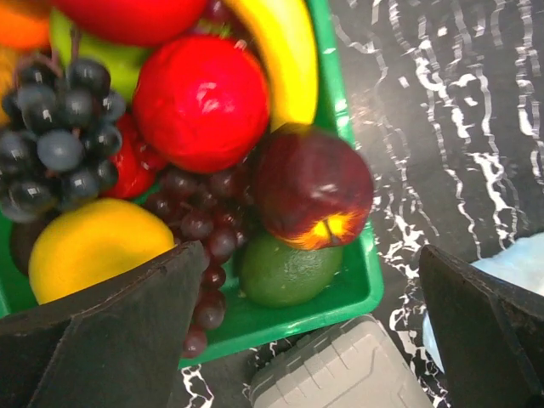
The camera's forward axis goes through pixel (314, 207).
Measured from the camera, what are the coordinates of the lemon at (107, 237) along x forward, y left, z up? Please use m.
Answer:
(0.189, 0.108, -0.016)
What is the position of the banana expressed in the camera frame? Axes: x forward, y left, z up. Answer in m.
Answer:
(0.213, 0.023, 0.110)
